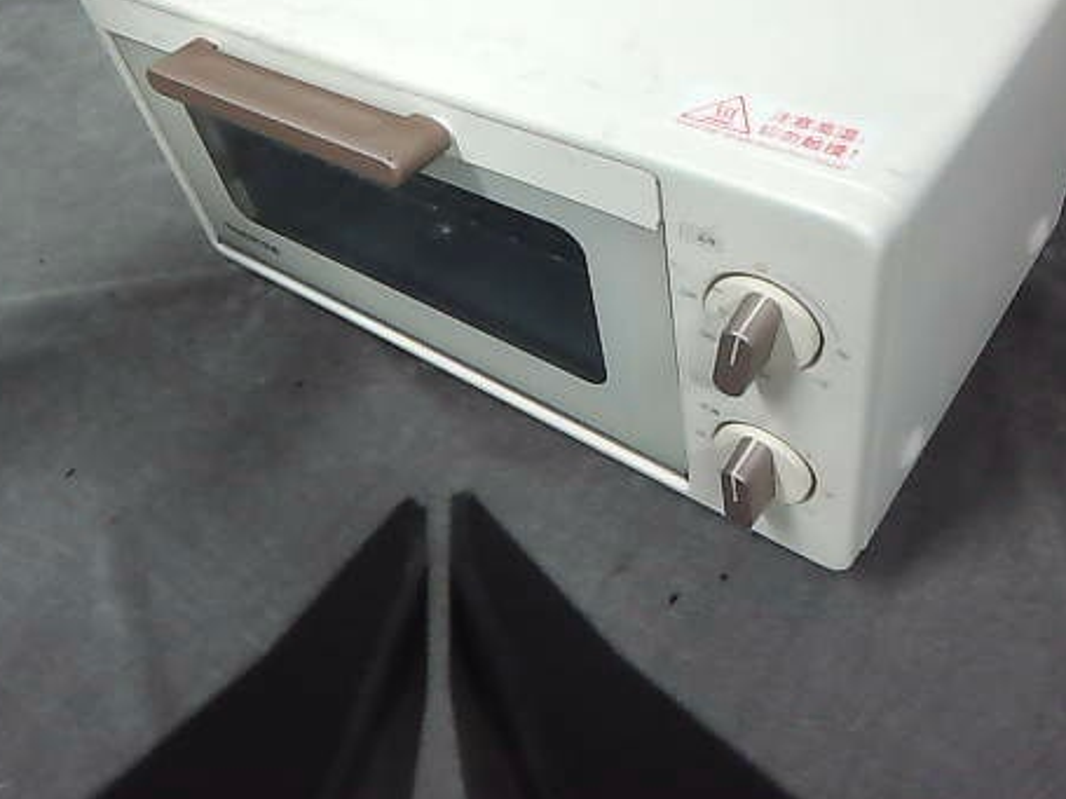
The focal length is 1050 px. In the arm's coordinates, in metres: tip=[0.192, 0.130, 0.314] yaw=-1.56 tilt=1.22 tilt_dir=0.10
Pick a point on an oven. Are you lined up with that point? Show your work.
Oven: at (650, 24)
Where the gripper would land if lowered straight down: below the picture
Gap right in the picture ≈ 0.052 m
Gap up in the picture ≈ 0.239 m
Picture right, in the arm's axes = (cos(yaw), sin(yaw)) = (cos(-1.56), sin(-1.56)) = (0.011, -1.000)
Picture up, in the arm's axes = (-sin(yaw), cos(yaw)) = (1.000, 0.011)
Move = gap right * picture right + gap up * picture up = 0.052 * (0.011, -1.000) + 0.239 * (1.000, 0.011) = (0.240, -0.049) m
Target = tip + move = (0.192, 0.130) + (0.240, -0.049) = (0.432, 0.081) m
Length of the move = sqrt(0.240^2 + (-0.049)^2) = 0.245 m
Lined up (within 0.02 m)? 0.245 >= 0.02, so no
